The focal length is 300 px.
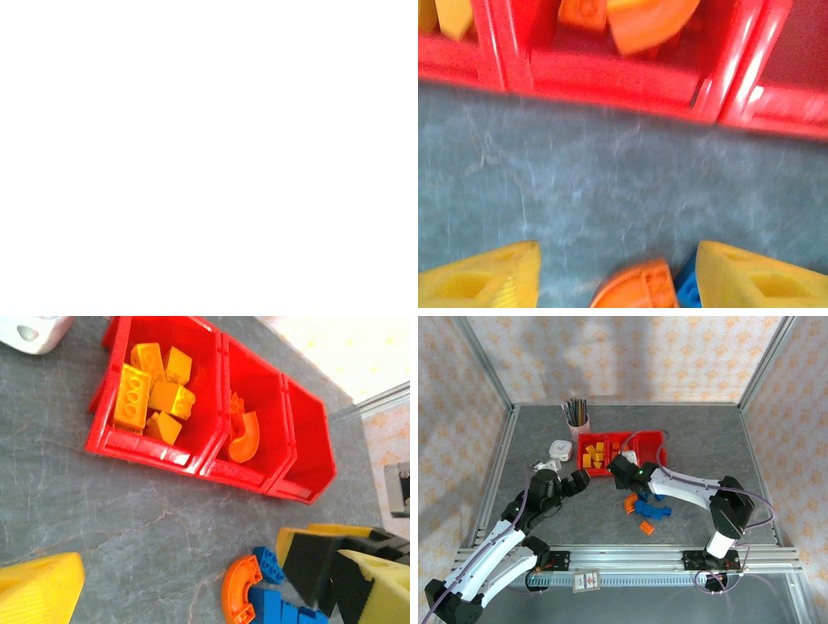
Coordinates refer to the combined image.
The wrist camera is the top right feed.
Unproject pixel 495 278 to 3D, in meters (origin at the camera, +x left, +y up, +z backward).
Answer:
(0.029, -0.029, -0.068)

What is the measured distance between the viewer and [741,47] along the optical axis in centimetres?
13.3

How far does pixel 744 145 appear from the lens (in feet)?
0.64

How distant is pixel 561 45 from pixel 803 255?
207 mm

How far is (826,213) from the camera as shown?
0.625ft

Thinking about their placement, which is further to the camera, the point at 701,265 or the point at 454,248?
the point at 454,248

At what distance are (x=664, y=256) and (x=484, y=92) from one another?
6.38 inches

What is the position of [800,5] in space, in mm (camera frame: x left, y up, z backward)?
(-122, 103, -201)

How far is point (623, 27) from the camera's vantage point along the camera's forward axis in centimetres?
16.8

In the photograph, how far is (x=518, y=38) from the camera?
0.14 meters

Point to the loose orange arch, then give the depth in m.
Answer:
(634, 298), 0.175 m

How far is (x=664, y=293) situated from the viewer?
0.17 metres

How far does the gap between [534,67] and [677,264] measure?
0.477 ft

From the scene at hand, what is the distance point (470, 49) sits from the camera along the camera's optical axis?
0.15 m

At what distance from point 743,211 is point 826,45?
0.413 ft

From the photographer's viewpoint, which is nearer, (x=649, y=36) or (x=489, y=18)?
(x=489, y=18)

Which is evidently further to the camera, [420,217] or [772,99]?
[420,217]

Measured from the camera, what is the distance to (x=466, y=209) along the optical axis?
193 millimetres
